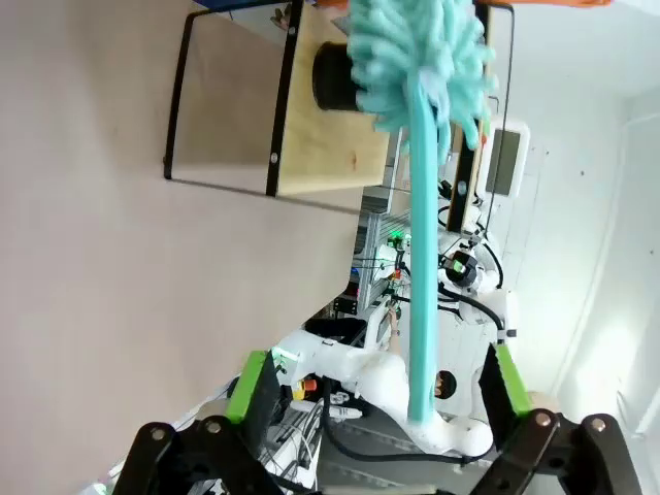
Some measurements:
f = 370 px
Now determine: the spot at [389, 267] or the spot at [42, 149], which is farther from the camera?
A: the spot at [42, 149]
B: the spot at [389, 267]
B
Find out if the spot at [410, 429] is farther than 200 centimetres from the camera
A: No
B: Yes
A
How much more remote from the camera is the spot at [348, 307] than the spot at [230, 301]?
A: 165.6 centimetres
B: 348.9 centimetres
A
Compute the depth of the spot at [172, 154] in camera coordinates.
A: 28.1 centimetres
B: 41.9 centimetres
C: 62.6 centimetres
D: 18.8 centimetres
B
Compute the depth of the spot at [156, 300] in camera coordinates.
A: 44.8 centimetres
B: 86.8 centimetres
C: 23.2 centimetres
A
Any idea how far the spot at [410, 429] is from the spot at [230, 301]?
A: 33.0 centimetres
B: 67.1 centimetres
B
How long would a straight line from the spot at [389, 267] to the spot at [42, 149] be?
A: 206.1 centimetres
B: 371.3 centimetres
A
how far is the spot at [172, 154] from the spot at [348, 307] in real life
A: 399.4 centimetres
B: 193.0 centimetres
B
